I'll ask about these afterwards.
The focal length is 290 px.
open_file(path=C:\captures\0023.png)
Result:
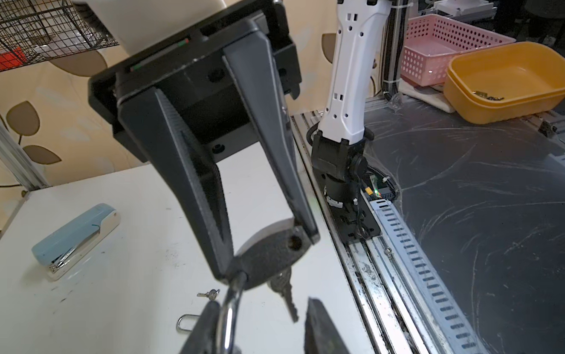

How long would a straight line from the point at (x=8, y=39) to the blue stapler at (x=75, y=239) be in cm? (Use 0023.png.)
37.6 cm
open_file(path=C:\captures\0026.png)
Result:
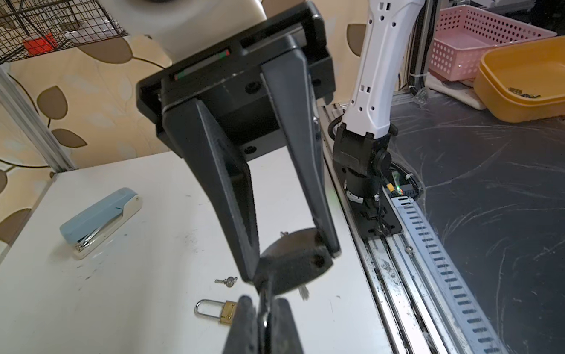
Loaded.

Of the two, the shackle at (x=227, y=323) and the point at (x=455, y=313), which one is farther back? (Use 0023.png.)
the point at (x=455, y=313)
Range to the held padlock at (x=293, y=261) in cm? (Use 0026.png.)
11.3 cm
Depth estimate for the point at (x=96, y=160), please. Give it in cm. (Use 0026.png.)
82.1 cm
